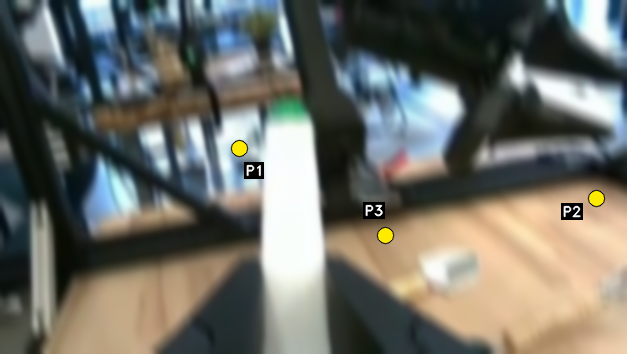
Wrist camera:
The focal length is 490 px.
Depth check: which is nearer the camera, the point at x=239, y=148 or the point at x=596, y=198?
point at x=596, y=198
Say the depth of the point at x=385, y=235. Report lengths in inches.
24.7
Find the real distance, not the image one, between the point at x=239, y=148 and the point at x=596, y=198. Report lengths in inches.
99.4
